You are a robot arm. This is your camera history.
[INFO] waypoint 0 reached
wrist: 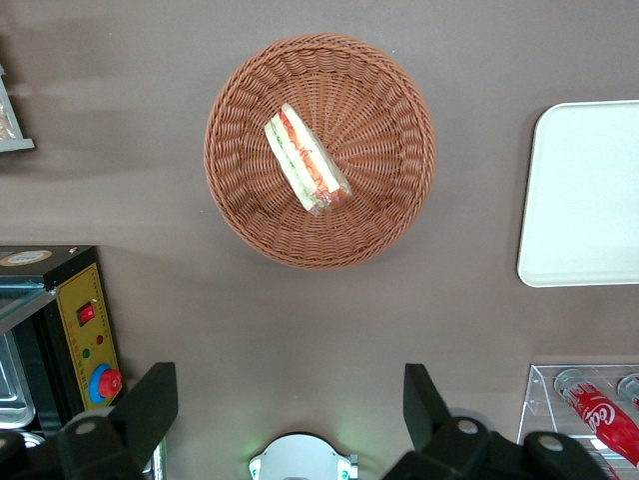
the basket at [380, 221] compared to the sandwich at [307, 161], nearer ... The sandwich.
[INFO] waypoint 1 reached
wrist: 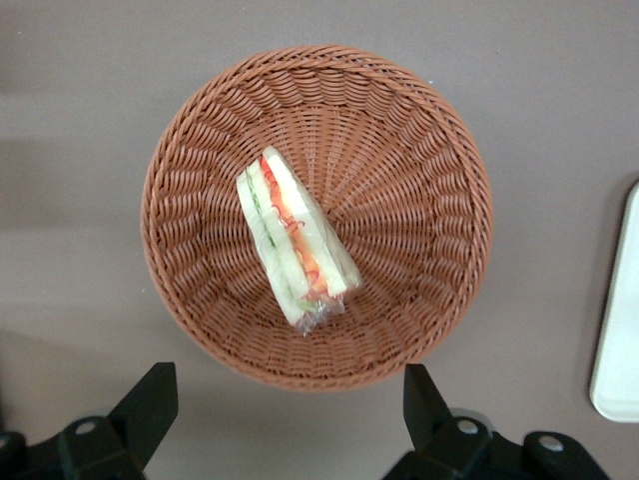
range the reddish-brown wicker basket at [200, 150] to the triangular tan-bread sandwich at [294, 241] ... 126mm.
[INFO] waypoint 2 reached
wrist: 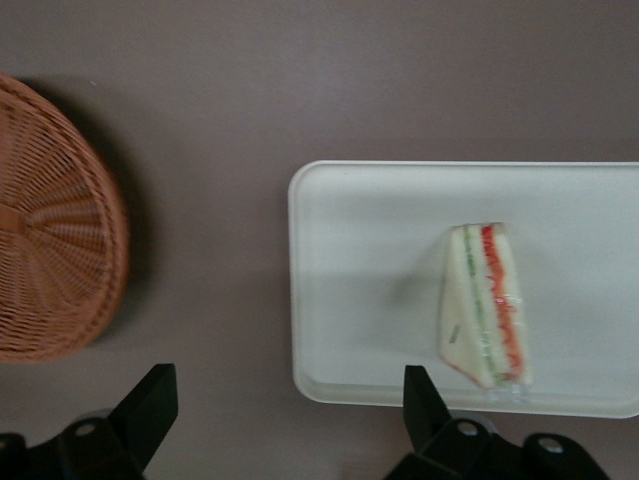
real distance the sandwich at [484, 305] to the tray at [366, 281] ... 118mm.
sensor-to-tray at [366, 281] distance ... 398mm.
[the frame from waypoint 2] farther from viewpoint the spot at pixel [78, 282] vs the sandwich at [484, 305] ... The spot at pixel [78, 282].
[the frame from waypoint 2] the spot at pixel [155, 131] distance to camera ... 374mm.
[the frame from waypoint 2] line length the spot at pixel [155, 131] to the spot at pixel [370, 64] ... 213mm.
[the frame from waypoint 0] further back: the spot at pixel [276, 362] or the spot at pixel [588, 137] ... The spot at pixel [276, 362].
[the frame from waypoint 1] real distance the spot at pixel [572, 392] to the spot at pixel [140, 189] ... 493mm.
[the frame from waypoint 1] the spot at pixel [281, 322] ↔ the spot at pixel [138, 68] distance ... 269mm.
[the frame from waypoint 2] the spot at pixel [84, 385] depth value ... 473mm.
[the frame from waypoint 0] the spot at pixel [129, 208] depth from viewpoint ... 573mm.
